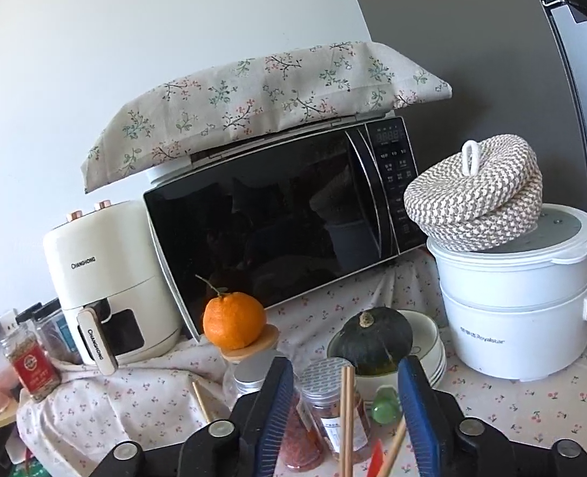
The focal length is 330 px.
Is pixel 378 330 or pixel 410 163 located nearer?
pixel 378 330

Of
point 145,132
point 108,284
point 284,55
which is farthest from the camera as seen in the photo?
point 108,284

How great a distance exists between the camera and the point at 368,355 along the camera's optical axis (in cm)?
37.0

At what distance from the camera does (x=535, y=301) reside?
0.277 meters

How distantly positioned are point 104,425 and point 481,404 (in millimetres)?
624

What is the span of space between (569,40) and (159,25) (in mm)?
913

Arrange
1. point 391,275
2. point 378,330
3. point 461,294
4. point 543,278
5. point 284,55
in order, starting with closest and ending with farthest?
1. point 543,278
2. point 461,294
3. point 378,330
4. point 284,55
5. point 391,275

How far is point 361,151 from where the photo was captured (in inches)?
20.72

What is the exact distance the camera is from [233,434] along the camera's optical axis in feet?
0.238

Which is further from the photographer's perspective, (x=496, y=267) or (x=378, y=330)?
(x=378, y=330)

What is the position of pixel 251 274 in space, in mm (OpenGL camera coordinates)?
(-66, -55, -520)

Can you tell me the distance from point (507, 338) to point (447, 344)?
159mm

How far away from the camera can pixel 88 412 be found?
0.474m

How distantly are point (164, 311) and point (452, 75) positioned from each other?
0.742 metres

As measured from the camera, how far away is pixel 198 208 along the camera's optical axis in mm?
485

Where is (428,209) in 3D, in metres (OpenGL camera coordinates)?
(0.135, 0.032, -0.317)

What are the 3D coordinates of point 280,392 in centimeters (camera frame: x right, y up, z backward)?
(-0.5, -4.8, -9.7)

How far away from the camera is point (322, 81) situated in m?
0.487

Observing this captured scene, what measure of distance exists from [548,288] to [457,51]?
52.3cm

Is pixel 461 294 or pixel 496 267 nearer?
pixel 496 267

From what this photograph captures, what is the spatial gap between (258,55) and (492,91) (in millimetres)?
579

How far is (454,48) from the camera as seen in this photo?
54.7 centimetres

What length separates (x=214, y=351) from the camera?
21.22 inches
